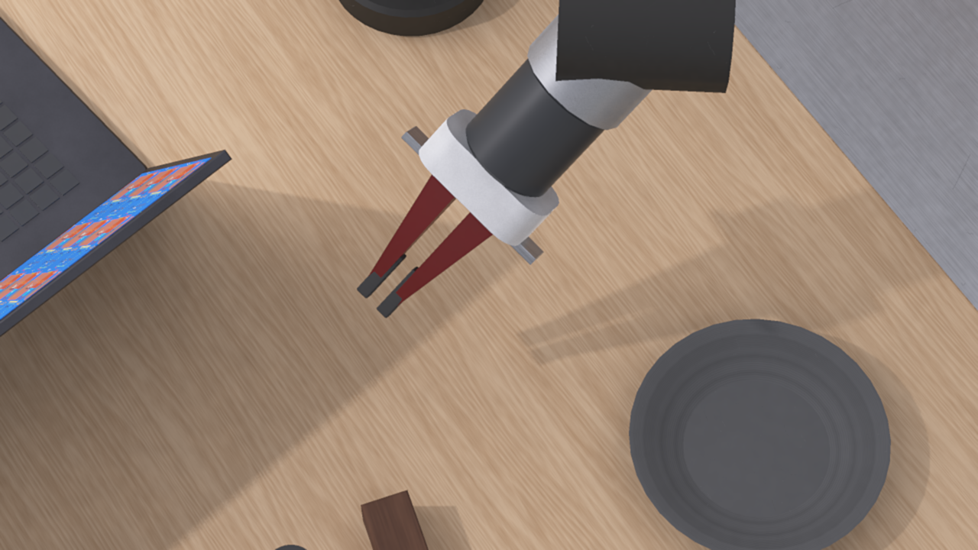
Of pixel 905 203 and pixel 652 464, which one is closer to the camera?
pixel 652 464

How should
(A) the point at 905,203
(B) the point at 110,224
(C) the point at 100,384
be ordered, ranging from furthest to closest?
(A) the point at 905,203, (C) the point at 100,384, (B) the point at 110,224

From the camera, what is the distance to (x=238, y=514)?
160.9 cm

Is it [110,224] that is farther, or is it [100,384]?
[100,384]

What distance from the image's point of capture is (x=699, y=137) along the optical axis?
1744 millimetres

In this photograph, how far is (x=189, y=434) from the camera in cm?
163.6

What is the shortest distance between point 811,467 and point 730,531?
80mm

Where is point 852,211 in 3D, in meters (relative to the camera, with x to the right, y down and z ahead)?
(0.272, -0.047, 1.715)

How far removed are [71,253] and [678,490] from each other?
1.475ft

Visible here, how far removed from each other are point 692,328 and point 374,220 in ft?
0.823

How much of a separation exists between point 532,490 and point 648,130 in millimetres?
307

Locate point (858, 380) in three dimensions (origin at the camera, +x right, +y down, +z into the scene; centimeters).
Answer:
(26.3, 7.5, 162.9)

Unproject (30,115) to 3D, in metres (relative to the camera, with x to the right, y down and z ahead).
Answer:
(-0.348, -0.121, 1.740)

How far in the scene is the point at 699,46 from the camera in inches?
55.44

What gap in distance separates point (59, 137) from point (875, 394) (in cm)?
63.6

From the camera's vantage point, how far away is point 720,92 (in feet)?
4.747

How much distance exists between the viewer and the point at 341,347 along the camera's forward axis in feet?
5.466

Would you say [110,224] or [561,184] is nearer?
[110,224]

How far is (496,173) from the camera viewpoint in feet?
4.851

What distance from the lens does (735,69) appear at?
177.1 cm

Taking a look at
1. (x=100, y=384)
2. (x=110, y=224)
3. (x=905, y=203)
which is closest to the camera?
(x=110, y=224)

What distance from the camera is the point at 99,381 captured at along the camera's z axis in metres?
1.654

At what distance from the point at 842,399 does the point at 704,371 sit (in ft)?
0.326
